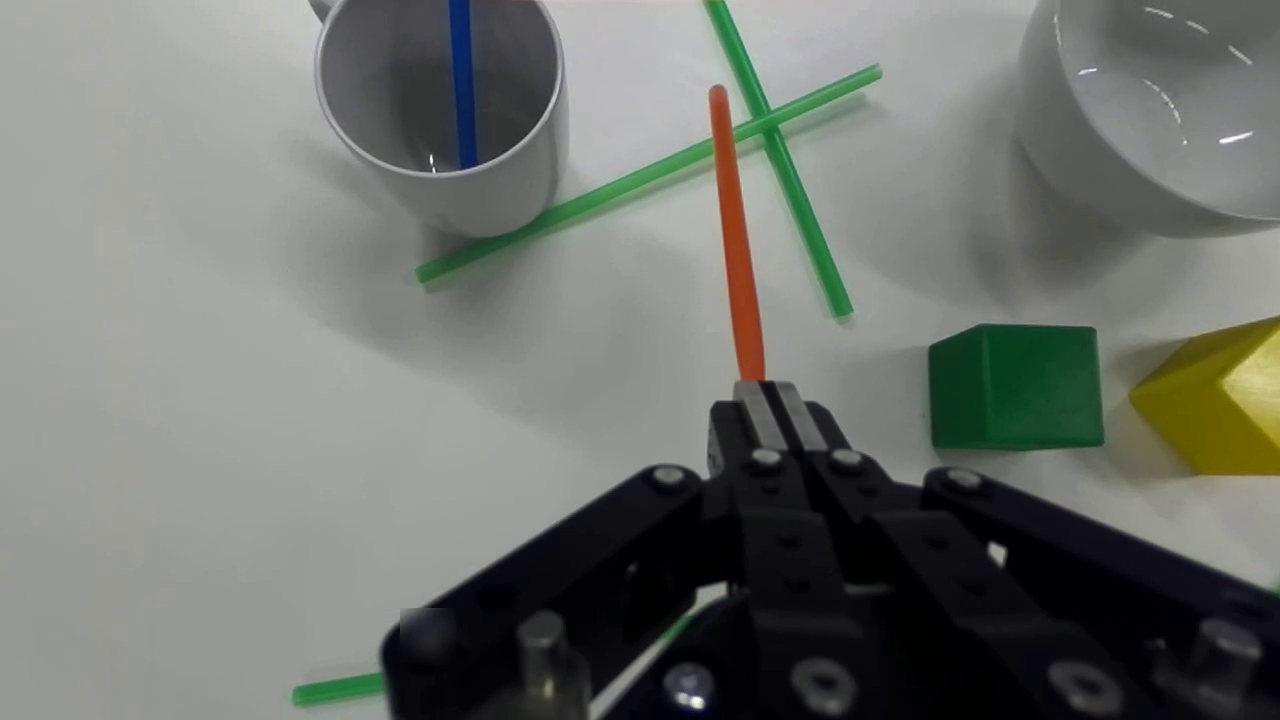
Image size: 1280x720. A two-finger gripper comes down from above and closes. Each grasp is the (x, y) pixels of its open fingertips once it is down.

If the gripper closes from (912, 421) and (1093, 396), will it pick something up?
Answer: Yes

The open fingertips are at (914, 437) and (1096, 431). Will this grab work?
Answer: Yes

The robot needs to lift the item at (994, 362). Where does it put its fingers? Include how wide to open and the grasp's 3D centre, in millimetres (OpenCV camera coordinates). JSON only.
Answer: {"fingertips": [[994, 480], [1009, 309]], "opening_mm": 79, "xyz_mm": [167, 16, 308]}

